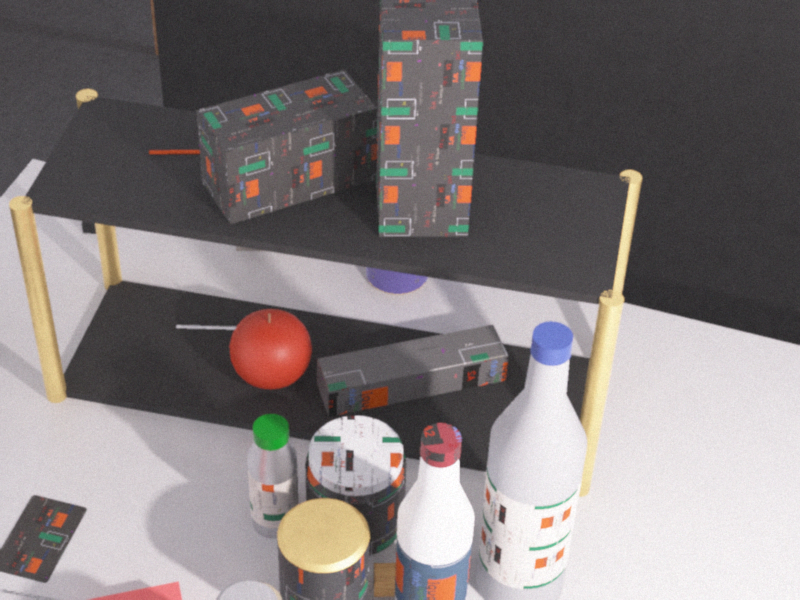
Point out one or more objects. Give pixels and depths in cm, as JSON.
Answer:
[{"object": "card", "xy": [40, 538], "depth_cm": 133.5}]

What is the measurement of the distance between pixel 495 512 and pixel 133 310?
0.50 meters

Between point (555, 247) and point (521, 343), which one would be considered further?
point (521, 343)

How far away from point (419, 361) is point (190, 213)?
28.3 cm

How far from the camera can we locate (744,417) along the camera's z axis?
146.3cm

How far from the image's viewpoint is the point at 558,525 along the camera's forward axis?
47.72 inches

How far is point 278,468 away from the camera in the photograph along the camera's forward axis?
4.203ft

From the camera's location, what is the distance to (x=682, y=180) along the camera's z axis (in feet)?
6.15

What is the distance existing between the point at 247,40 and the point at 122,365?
62.4cm

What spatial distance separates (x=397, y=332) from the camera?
1522mm

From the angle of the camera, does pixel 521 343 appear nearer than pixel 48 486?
No

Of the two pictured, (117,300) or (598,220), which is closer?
(598,220)

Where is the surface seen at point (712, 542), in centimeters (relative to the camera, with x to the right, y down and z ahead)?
(28.0, 21.7, 135.3)

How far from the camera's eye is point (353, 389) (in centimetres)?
142.0

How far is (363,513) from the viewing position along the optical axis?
1.28 metres

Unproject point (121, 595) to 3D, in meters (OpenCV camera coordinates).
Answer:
(-0.231, 0.245, 1.255)

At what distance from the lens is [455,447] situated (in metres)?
1.12

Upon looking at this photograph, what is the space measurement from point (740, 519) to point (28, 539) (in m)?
0.64
